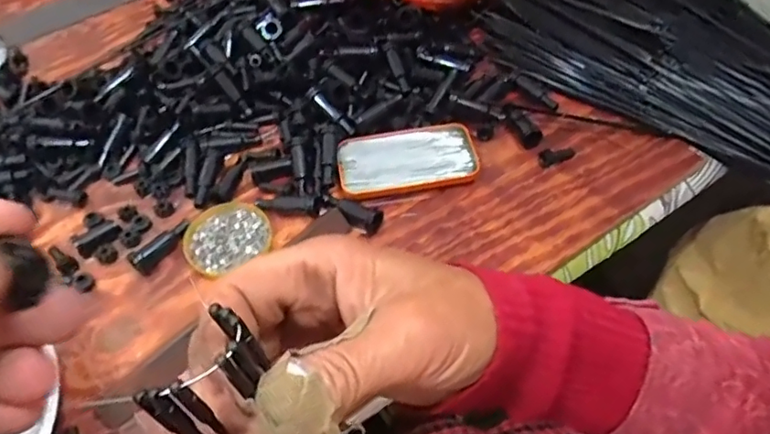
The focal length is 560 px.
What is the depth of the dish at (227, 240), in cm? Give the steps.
Edge pixels: (184, 257), (266, 215)
Physical span ≈ 9.2 cm
Span in pixels = sqrt((266 - 184)^2 + (257 - 215)^2) = 92 px
Depth = focal length * physical span / span in pixels = 560 * 9.2 / 92 = 56.0 cm
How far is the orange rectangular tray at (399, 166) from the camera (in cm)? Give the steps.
Edge pixels: (338, 172), (477, 151)
Physical span ≈ 15.0 cm
Span in pixels = sqrt((477 - 338)^2 + (172 - 151)^2) = 141 px
Depth = focal length * physical span / span in pixels = 560 * 15.0 / 141 = 59.6 cm
